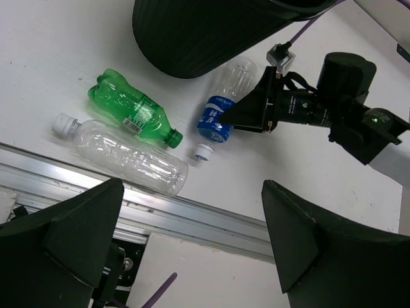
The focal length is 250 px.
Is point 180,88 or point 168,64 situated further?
point 180,88

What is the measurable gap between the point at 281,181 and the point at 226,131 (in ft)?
0.685

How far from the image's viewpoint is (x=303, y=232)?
0.087 metres

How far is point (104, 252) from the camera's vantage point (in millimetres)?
125

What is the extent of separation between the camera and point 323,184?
0.630m

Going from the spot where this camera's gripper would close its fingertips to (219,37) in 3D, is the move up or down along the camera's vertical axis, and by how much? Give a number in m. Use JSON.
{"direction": "up", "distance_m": 0.164}

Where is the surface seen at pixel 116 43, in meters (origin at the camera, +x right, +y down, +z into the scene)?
(-0.144, -0.194, 0.432)

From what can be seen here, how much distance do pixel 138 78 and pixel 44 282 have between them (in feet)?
1.349

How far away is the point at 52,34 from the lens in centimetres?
39.0

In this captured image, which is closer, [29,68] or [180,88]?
[29,68]

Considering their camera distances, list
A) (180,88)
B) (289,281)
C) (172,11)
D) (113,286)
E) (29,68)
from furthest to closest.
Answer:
(180,88) → (29,68) → (172,11) → (113,286) → (289,281)

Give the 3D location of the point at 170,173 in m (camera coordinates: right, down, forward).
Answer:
(-0.047, 0.027, 0.400)

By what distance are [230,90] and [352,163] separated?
1.365 feet

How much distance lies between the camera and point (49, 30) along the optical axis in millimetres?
388

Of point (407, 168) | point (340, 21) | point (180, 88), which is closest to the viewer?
point (407, 168)

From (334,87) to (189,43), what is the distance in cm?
22.7

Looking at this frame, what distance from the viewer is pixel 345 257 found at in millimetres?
61

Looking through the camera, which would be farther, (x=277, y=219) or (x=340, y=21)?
(x=340, y=21)

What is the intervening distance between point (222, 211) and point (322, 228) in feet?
1.432

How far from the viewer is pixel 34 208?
36.9 centimetres

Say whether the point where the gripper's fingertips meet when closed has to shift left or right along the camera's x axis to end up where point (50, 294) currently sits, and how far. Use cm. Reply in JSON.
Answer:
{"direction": "left", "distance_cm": 4.5}

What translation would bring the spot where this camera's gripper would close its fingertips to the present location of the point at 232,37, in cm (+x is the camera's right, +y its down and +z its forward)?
(4.5, -16.3, 15.6)

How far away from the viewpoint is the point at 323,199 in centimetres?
62.7

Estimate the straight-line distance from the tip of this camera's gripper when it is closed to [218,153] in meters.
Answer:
0.360

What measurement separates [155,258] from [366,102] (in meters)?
0.724

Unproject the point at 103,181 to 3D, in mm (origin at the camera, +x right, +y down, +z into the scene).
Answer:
(-159, 41, 414)

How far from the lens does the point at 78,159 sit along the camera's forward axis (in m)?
0.397
